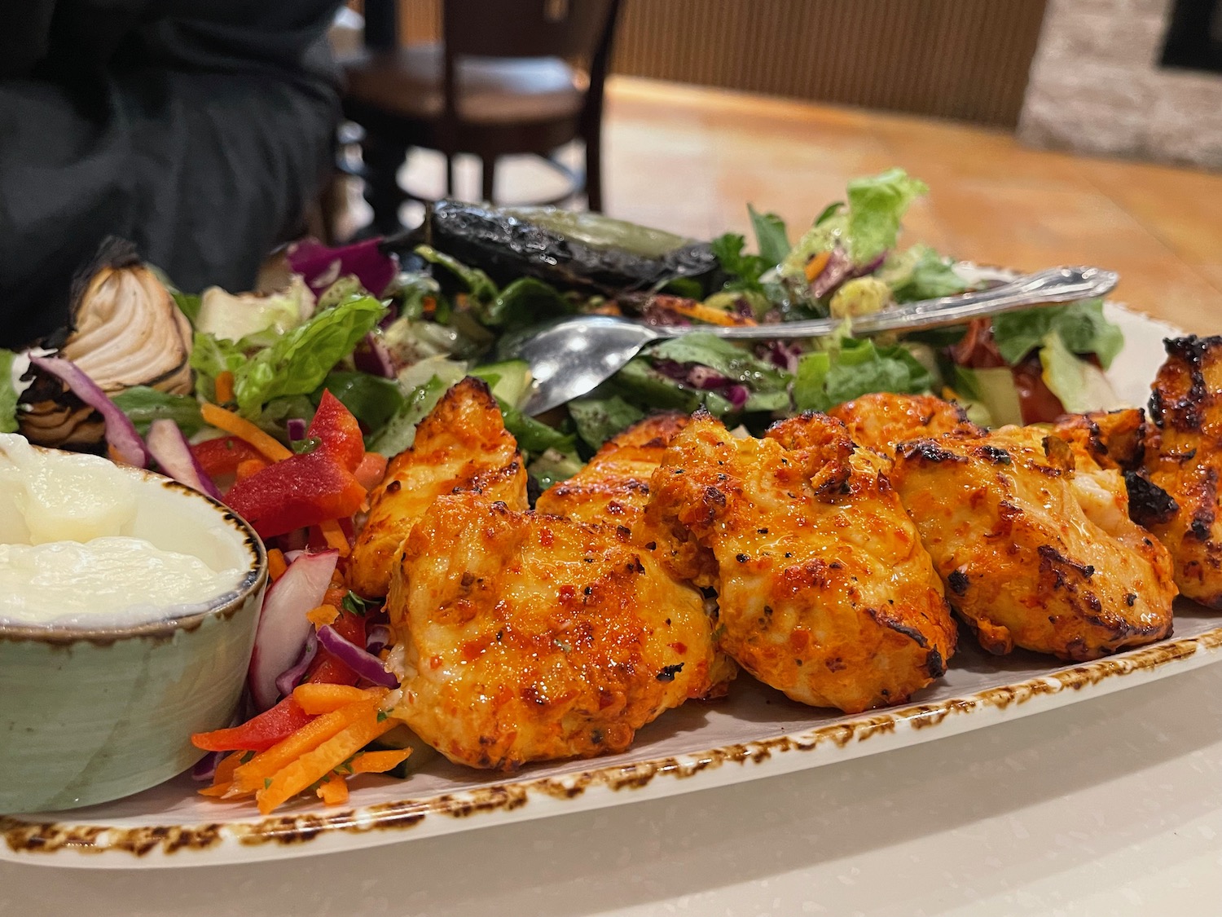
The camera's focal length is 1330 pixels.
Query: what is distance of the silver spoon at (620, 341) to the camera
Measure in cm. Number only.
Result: 35.2
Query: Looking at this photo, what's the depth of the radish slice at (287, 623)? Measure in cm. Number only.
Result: 24.9
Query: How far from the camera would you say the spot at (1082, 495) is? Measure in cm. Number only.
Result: 26.9
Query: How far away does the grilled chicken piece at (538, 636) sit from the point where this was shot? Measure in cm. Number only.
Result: 23.2
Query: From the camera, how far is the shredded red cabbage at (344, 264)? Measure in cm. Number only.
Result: 38.3
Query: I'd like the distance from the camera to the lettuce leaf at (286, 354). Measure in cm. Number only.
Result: 31.1
